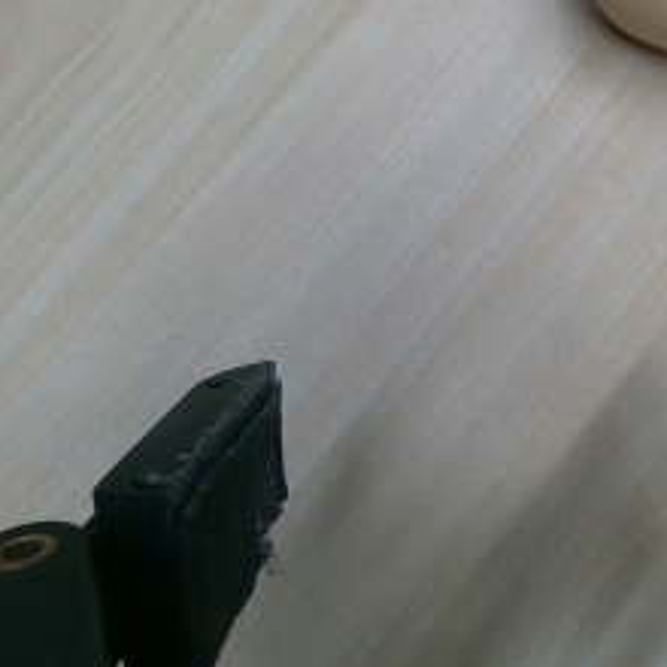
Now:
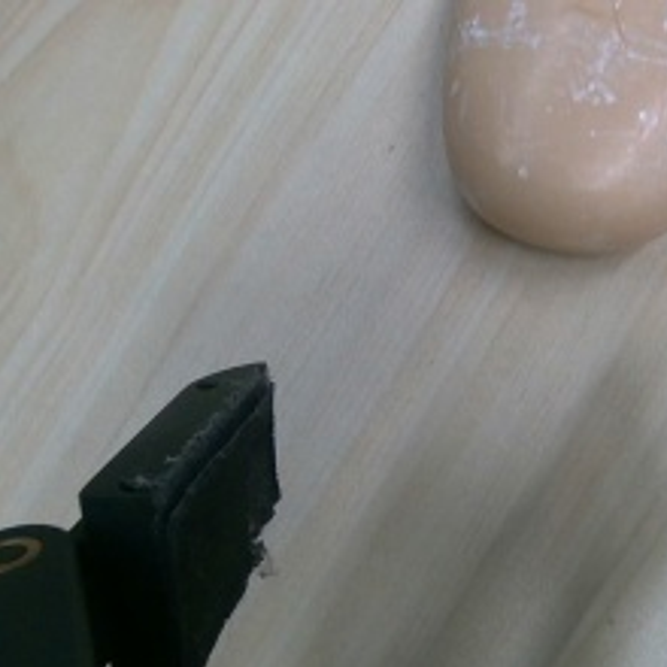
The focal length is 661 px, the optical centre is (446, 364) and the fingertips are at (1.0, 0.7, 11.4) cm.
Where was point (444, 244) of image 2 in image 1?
[557, 46]
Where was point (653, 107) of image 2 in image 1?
out of view
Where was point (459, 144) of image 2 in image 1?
out of view
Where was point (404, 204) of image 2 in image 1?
[520, 6]
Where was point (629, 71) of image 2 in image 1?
out of view
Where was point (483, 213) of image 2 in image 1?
[609, 13]
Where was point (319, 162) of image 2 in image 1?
out of view
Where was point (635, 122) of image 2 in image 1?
out of view
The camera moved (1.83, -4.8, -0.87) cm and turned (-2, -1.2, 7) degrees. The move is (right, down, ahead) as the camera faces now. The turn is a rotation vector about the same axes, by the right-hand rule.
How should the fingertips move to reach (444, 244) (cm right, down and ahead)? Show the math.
In image 1: (557, 46)
Lens distortion: small
With the camera's turn undone = (557, 46) rotated by (2, 1.2, -7) degrees = (531, 4)
Parallax in y = 4 - 244 = -240 px
Pixels from centre = 4 - 364 = -360 px
Depth = (focal length · move down - pixels from centre · move ahead) / parallax = (661 · (-4.8) - (-360) · (-0.87)) / (-240) = (-3172.8 - 313.2) / (-240) = -3486 / (-240) = 14.5 cm
Right of the camera = (x - centre x) · depth / focal length = (444 - 446) · 14.5 / 661 = 0.0 cm
Down from the camera = (y - centre y) · depth / focal length = (244 - 364) · 14.5 / 661 = -2.6 cm
Offset = (right, down, depth) - fingertips = (0.0, -2.6, 14.5) - (1.0, 0.7, 11.4) = (-1.0, -3.3, 3.1) cm
Between the fingers? no
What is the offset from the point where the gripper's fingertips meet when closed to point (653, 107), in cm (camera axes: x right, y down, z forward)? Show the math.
In image 1: out of view, so can't triangulate
Estimated depth ≈ 11.9 cm
Right of the camera = (x - centre x) · depth / focal length = (653 - 446) · 11.9 / 661 = 3.7 cm
Down from the camera = (y - centre y) · depth / focal length = (107 - 364) · 11.9 / 661 = -4.6 cm
Offset = (right, down, depth) - fingertips = (3.7, -4.6, 11.9) - (1.0, 0.7, 11.4) = (2.7, -5.3, 0.5) cm
Between the fingers? no
